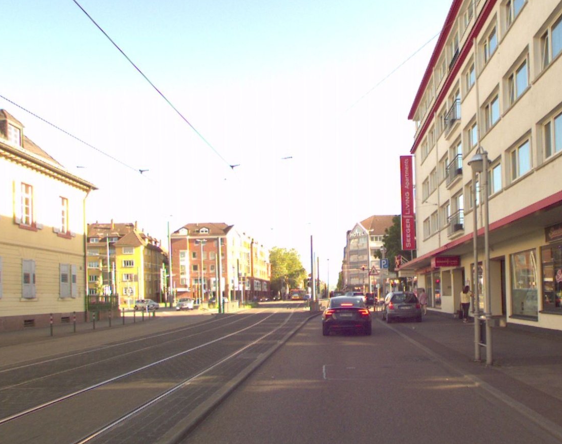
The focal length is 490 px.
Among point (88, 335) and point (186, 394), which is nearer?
point (186, 394)

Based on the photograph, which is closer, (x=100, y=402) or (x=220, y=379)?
(x=100, y=402)

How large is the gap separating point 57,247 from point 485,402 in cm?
2893

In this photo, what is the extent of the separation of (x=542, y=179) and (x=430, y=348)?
6.89 metres

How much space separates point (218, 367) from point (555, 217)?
9.77 meters

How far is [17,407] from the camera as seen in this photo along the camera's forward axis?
6698mm

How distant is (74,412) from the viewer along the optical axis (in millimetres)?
6240

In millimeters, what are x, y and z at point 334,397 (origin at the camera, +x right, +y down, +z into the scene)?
(812, 2555, 6940)

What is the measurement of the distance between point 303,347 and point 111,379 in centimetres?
625

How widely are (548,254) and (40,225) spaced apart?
25.9 m

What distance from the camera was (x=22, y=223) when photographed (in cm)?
2798

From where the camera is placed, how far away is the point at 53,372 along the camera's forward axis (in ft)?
33.4

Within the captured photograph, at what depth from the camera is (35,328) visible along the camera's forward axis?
27.4 meters

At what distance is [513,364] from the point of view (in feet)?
30.2

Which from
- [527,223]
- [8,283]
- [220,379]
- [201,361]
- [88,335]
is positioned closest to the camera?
[220,379]

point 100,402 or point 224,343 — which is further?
point 224,343

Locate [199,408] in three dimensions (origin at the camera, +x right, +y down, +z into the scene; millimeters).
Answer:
(-1035, 2381, 6211)

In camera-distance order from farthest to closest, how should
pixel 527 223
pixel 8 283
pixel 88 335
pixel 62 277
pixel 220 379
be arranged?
pixel 62 277, pixel 8 283, pixel 88 335, pixel 527 223, pixel 220 379

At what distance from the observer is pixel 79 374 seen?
9.36 metres

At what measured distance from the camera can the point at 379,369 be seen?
9436 millimetres

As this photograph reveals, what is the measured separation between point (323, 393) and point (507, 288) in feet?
44.6

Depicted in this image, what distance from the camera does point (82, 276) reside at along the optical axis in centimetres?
3315

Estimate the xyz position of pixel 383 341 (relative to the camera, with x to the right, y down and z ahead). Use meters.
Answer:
(3.37, 3.82, 15.32)
